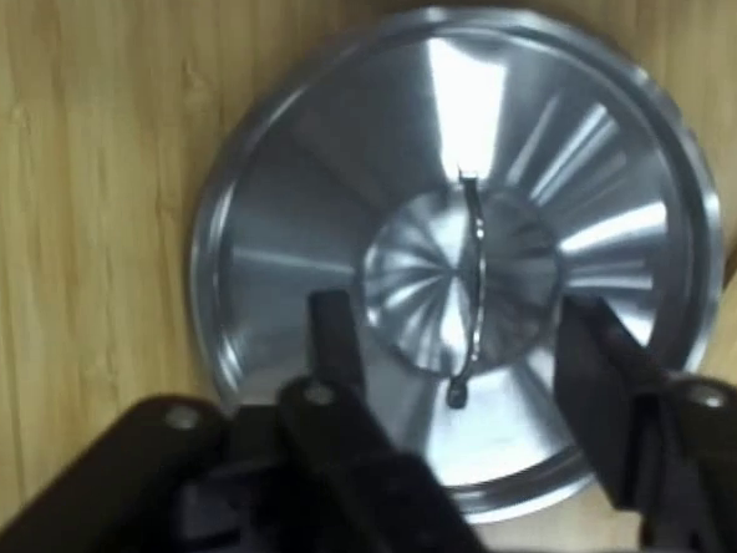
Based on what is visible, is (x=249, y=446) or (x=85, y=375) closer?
(x=249, y=446)

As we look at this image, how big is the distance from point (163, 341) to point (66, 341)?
2.3cm

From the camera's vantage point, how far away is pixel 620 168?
21.2 centimetres

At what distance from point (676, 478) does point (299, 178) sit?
11.1cm

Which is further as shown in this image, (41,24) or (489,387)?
(489,387)

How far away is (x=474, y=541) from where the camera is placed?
0.302ft

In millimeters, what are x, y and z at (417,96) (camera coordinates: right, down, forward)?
(11, -40, 202)

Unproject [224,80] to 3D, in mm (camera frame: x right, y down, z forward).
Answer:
(-32, -44, 200)

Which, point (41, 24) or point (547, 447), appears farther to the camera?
point (547, 447)

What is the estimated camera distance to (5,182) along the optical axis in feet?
0.655

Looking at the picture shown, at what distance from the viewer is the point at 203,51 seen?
198 mm

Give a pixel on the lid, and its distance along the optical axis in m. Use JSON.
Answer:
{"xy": [288, 199], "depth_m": 0.204}

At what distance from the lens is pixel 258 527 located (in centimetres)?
12.0

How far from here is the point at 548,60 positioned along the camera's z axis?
20.5 cm

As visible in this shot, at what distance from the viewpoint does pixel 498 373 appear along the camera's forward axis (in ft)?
0.722

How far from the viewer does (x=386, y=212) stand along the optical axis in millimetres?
207

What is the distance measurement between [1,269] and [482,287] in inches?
4.35

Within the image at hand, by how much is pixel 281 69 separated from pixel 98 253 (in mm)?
59
